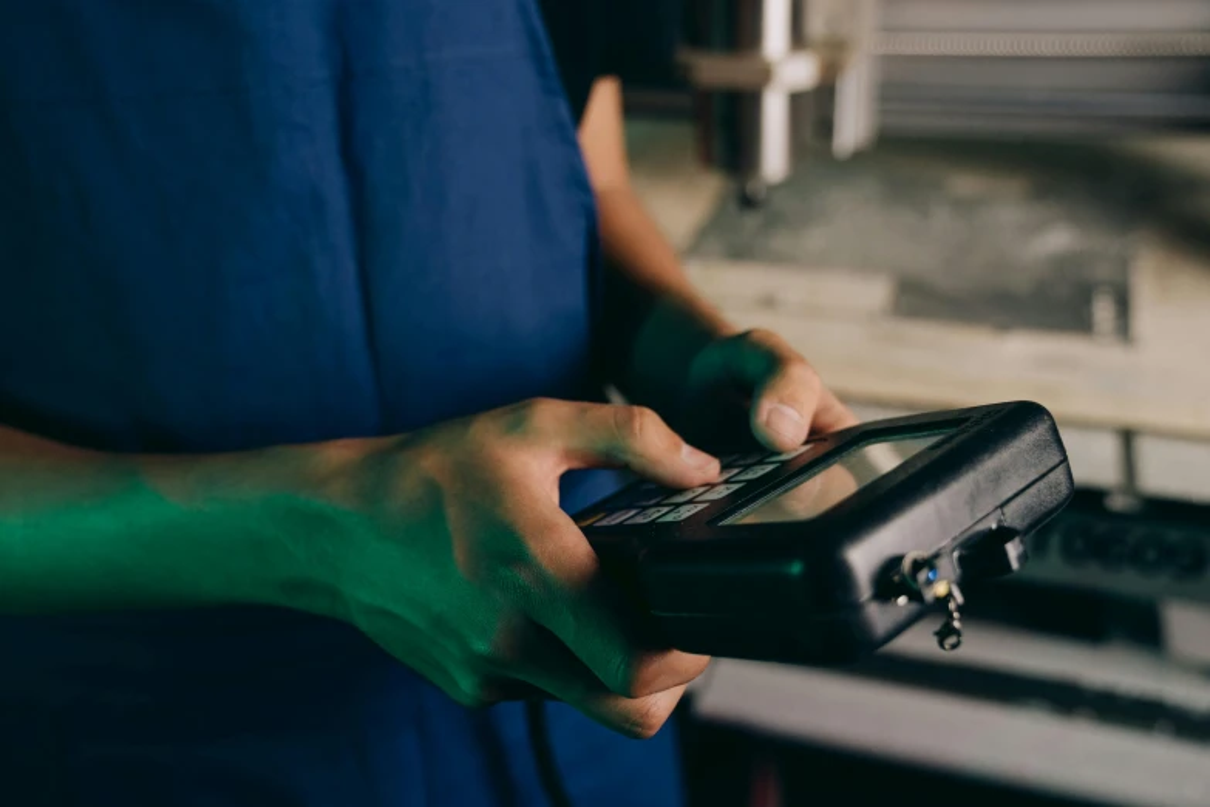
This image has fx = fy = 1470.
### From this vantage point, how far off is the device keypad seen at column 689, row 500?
57.4 cm.

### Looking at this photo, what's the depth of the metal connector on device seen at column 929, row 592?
47.0 cm.

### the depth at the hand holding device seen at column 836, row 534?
46.9 cm.

